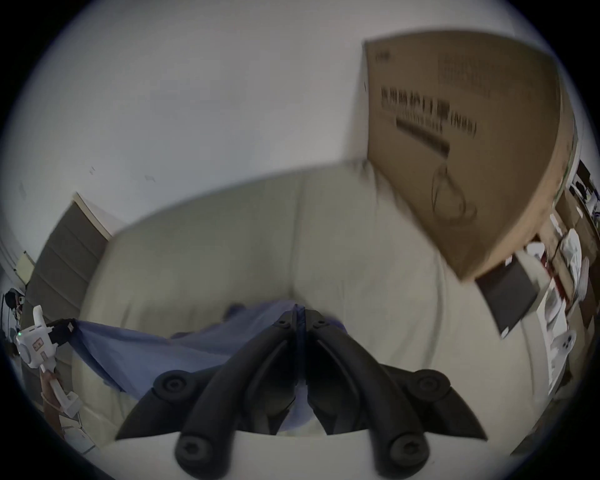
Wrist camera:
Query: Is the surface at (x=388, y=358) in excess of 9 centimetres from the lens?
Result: Yes.
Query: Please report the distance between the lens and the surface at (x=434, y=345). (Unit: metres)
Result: 0.214 metres, roughly.
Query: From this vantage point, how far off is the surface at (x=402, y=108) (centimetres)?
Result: Around 34.2 centimetres.
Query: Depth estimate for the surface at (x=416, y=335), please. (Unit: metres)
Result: 0.235 metres, roughly.
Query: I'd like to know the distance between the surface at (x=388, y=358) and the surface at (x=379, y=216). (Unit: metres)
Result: The distance is about 0.331 metres.
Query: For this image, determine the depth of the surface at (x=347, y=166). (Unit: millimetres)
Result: 616 millimetres or so.
